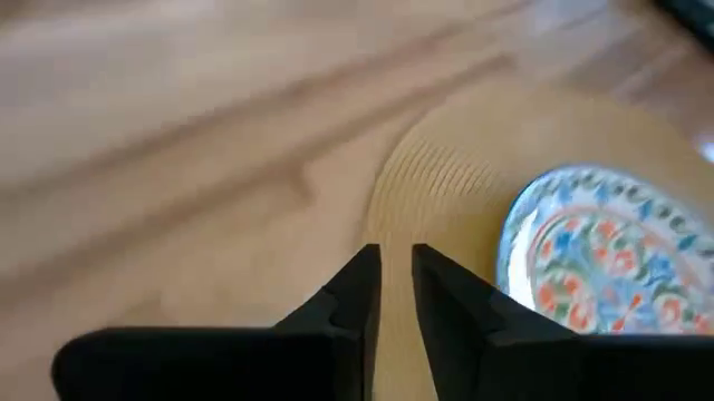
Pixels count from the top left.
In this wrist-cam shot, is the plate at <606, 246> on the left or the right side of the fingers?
Right
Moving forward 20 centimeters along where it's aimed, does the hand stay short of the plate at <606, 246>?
Nope
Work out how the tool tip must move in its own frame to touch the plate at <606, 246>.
Right by 17.4 centimeters, then down by 6.6 centimeters, then forward by 14.6 centimeters
